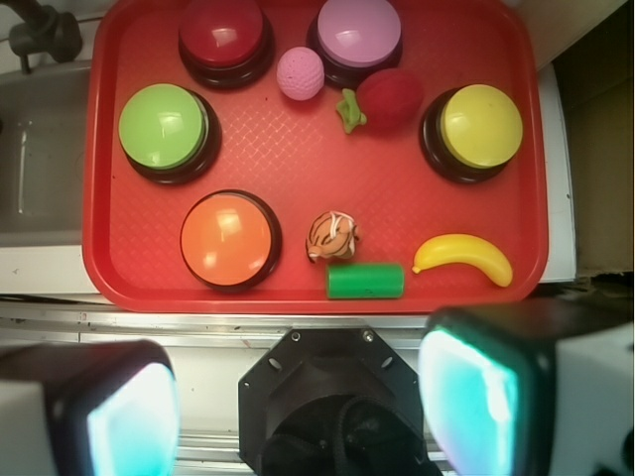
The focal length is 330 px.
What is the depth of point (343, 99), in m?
0.292
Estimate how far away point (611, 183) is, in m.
0.270
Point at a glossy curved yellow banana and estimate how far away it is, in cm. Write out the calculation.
Position in the image: (463, 256)
Endpoints: (417, 249), (510, 264)
Span in the image = √((510 - 417)² + (264 - 249)²) = 94 px
Real span ≈ 8.1 cm
Depth = focal length · real span / span in the image = 330 · 8.1 / 94 = 28.4 cm
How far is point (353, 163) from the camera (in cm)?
29.1
